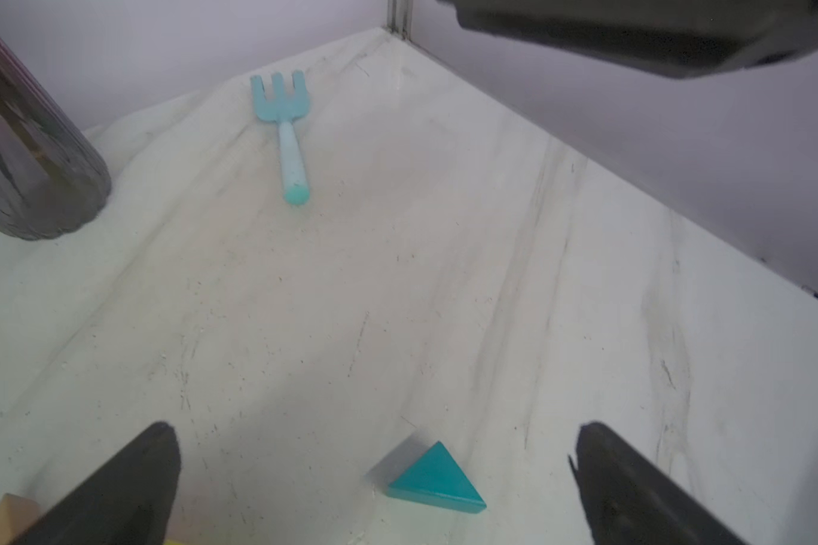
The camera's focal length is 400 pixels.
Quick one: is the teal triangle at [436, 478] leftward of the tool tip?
No.
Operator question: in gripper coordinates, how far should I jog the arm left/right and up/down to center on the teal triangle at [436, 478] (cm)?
It's 3.4 cm to the right and 15.8 cm down in the gripper's frame.
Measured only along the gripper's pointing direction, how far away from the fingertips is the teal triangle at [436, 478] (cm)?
Around 9.1 cm to go.
